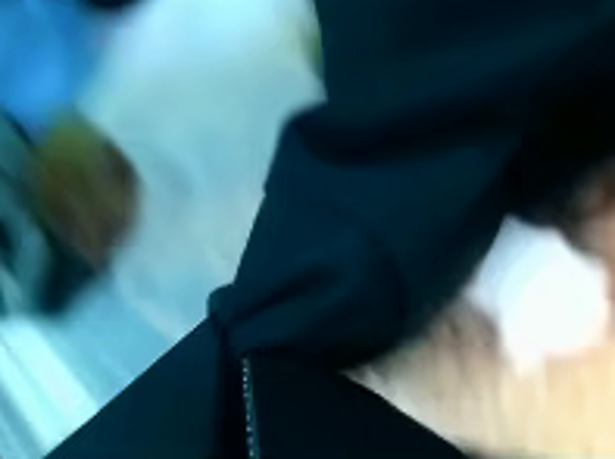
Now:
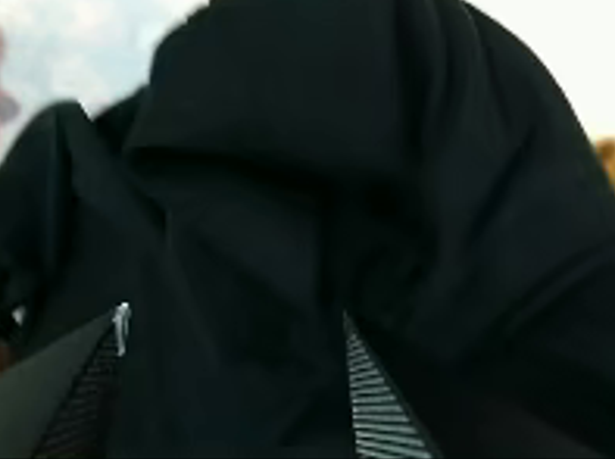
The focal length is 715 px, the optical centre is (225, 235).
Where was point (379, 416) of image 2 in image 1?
on the gripper
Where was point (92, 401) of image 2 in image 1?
on the gripper
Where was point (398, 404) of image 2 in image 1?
on the gripper
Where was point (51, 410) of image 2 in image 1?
on the gripper
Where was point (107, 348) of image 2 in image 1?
on the gripper
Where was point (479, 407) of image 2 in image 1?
on the gripper
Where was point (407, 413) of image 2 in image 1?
on the gripper
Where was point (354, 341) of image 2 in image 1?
on the gripper
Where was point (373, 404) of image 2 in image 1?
on the gripper
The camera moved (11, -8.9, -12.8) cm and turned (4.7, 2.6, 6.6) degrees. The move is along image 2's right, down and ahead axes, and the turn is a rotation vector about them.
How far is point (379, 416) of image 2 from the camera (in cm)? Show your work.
In image 1: it moves with the camera, so can't triangulate
Depth by eye ≈ 16.3 cm
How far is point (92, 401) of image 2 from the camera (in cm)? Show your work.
In image 1: it moves with the camera, so can't triangulate
Depth by eye ≈ 16.7 cm
